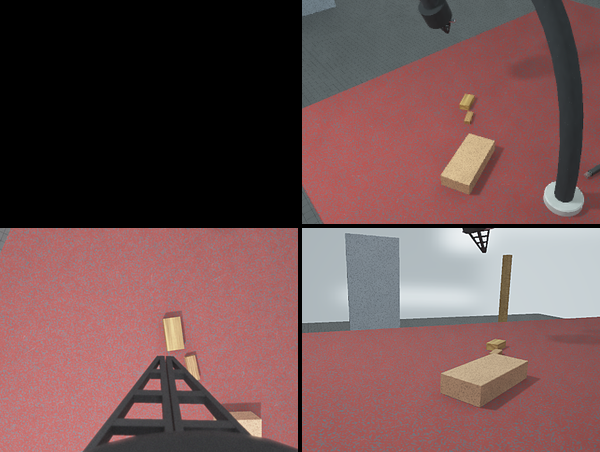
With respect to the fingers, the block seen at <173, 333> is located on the right.
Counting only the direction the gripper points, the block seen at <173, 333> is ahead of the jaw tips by 0.21 m.
